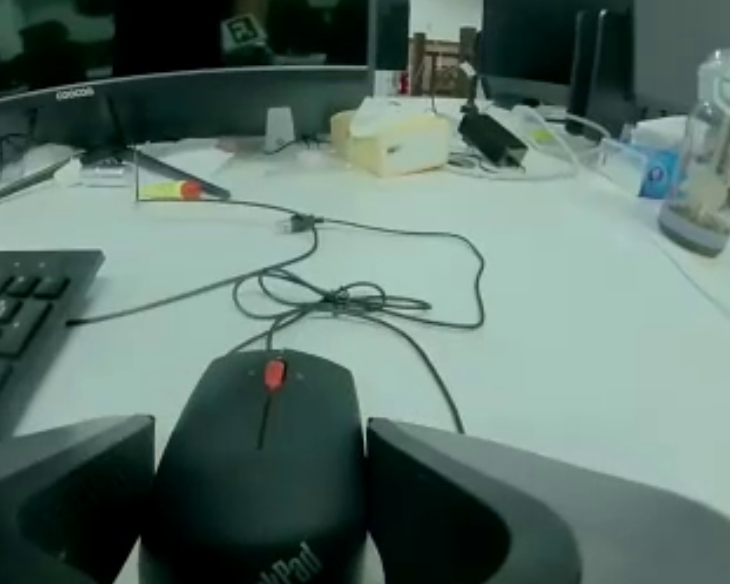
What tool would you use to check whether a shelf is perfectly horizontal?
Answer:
A spirit level.
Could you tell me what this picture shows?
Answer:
A gripper is positioned around a black computer mouse on a white desk, with cables, part of a keyboard and monitors nearby.
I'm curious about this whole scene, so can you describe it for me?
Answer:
This is a close view over a pale office desk, with a dark mouse with a red scroll wheel between two gripper jaws. A loosely bundled black cable lies beyond it, and part of a keyboard shows on the left. Further back there are monitors, a yellowish box, a black power adapter and a clear bottle.
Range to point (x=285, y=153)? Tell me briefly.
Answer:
Relative to the camera, point (x=285, y=153) sits at a depth of 437 millimetres.
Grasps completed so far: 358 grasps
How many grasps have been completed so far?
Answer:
So far, 358 grasps have been completed.
